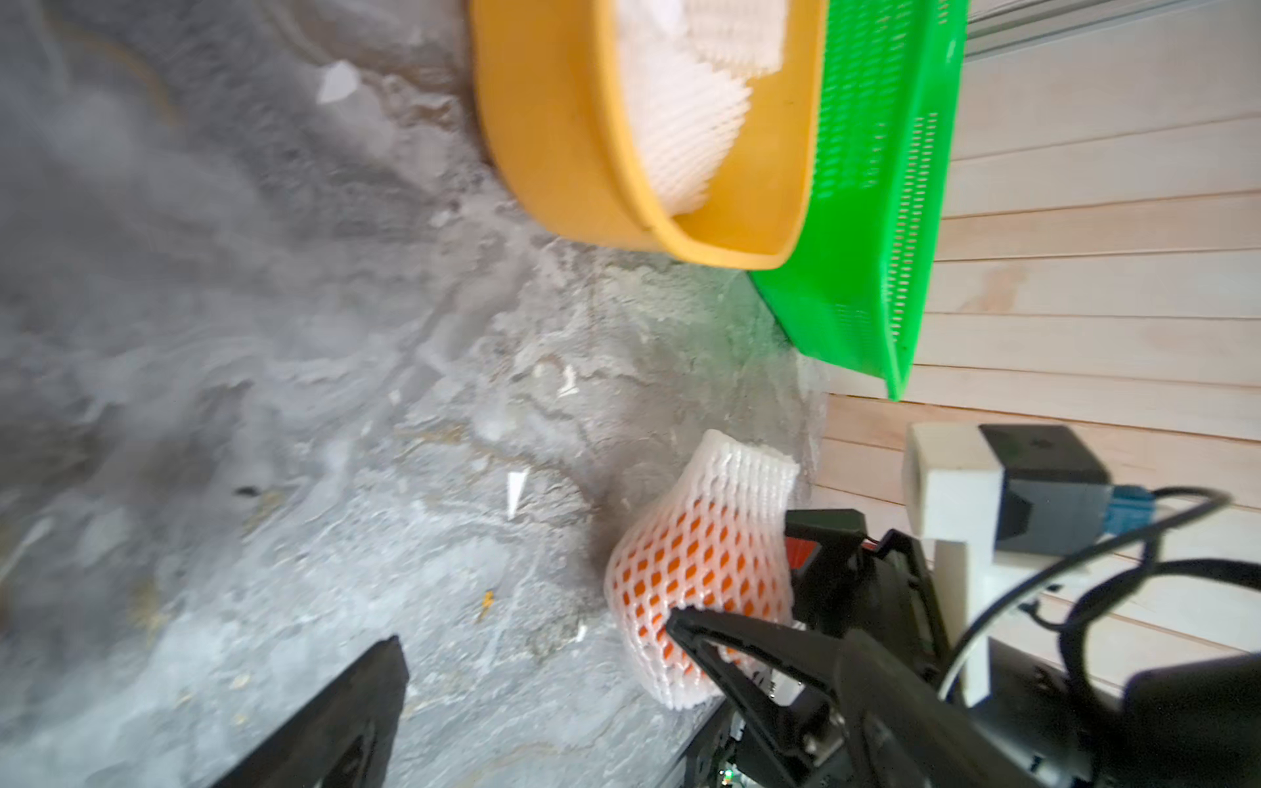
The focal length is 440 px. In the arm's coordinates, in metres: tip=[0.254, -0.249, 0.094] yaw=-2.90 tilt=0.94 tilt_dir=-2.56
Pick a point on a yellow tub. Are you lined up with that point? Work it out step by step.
Yellow tub: pixel (545, 44)
Spot straight below the gripper: (415, 534)
Gap right in the picture: about 0.019 m
Gap up in the picture: about 0.127 m
Picture right, in the arm's axes = (cos(yaw), sin(yaw)) = (cos(-2.90), sin(-2.90)) = (-0.971, -0.239)
Picture up, in the arm's axes = (-sin(yaw), cos(yaw)) = (0.239, -0.971)
Move = gap right * picture right + gap up * picture up = 0.019 * (-0.971, -0.239) + 0.127 * (0.239, -0.971) = (0.012, -0.128) m
Target = tip + move = (0.254, -0.249) + (0.012, -0.128) = (0.266, -0.377) m
Distance to move = sqrt(0.012^2 + (-0.128)^2) = 0.129 m
Lined up (within 0.02 m)? 0.129 >= 0.02, so no
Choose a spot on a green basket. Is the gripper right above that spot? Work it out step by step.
Green basket: pixel (847, 291)
Spot straight below the gripper: (415, 534)
Gap right in the picture: about 0.243 m
Gap up in the picture: about 0.077 m
Picture right, in the arm's axes = (cos(yaw), sin(yaw)) = (cos(-2.90), sin(-2.90)) = (-0.971, -0.239)
Picture up, in the arm's axes = (-sin(yaw), cos(yaw)) = (0.239, -0.971)
Move = gap right * picture right + gap up * picture up = 0.243 * (-0.971, -0.239) + 0.077 * (0.239, -0.971) = (-0.218, -0.133) m
Target = tip + move = (0.254, -0.249) + (-0.218, -0.133) = (0.036, -0.382) m
Distance to move = sqrt((-0.218)^2 + (-0.133)^2) = 0.255 m
Lined up (within 0.02 m)? 0.255 >= 0.02, so no
